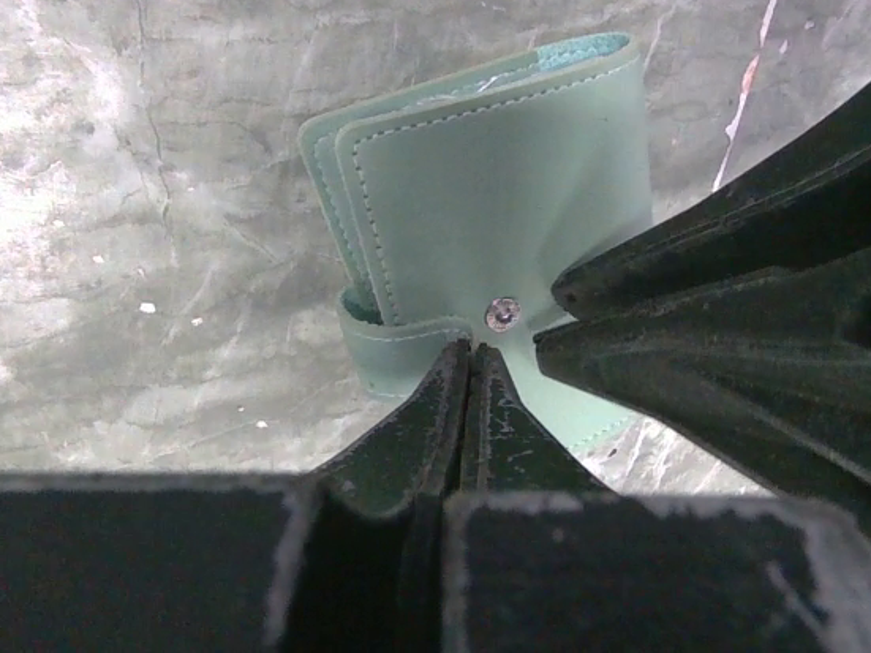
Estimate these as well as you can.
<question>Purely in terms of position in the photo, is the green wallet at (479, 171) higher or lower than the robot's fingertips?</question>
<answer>higher</answer>
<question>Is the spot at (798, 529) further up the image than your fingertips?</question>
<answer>no</answer>
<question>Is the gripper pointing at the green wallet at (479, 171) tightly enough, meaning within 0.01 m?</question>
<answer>no</answer>
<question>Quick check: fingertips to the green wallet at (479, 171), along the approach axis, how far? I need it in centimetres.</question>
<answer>2.2</answer>
